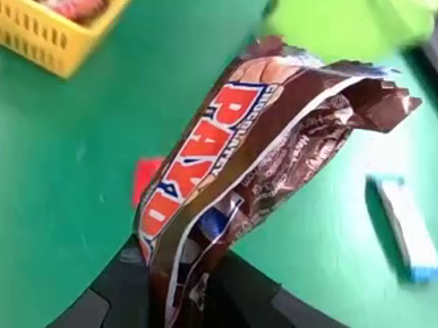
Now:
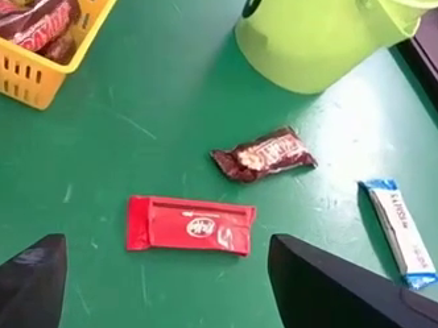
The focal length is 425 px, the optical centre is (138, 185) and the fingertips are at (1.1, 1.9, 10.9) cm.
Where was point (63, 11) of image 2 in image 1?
out of view
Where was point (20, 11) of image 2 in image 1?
out of view
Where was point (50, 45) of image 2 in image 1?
[78, 20]
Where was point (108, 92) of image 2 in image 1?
[130, 71]
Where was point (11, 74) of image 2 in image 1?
[39, 38]
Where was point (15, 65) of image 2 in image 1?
[43, 29]
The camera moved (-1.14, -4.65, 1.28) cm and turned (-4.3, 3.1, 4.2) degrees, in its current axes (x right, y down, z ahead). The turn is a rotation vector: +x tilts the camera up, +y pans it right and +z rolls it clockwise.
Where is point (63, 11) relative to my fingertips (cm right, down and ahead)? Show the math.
Match in image 1: out of view, so can't triangulate
Estimated depth ≈ 29.7 cm
Right of the camera ≈ -5.3 cm
Down from the camera ≈ -12.3 cm
Offset = (right, down, depth) - fingertips = (-5.3, -12.3, 29.7) - (1.1, 1.9, 10.9) = (-6.4, -14.2, 18.8) cm
Between the fingers? no
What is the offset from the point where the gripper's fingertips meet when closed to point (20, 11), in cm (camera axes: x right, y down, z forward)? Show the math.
Match in image 1: out of view, so can't triangulate
Estimated depth ≈ 28.0 cm
Right of the camera ≈ -7.9 cm
Down from the camera ≈ -11.6 cm
Offset = (right, down, depth) - fingertips = (-7.9, -11.6, 28.0) - (1.1, 1.9, 10.9) = (-9.0, -13.5, 17.1) cm
Between the fingers? no
